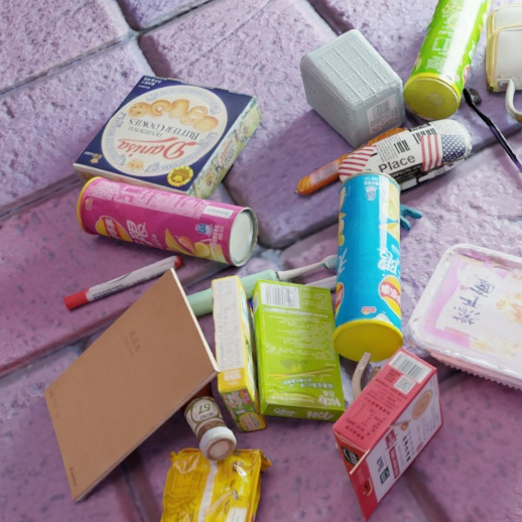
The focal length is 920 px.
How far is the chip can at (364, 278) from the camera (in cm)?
98.5
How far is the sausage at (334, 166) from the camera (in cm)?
112.9
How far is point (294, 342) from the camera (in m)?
0.95
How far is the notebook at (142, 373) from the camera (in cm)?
95.3
